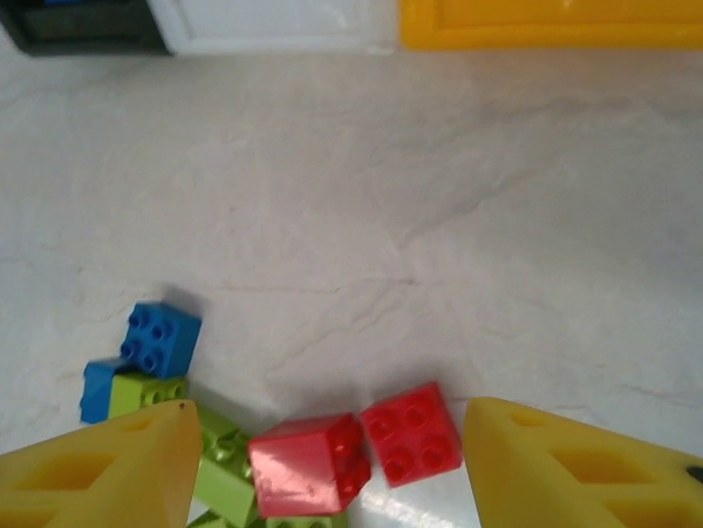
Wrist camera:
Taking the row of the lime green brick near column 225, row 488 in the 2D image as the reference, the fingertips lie above it.
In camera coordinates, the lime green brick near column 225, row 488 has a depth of 0.20 m.
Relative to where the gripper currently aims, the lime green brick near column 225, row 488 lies 0.04 m to the left and 0.11 m down.
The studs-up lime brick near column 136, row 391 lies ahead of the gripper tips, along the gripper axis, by 0.10 m.
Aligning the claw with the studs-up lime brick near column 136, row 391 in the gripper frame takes 0.09 m to the left and 0.09 m down.
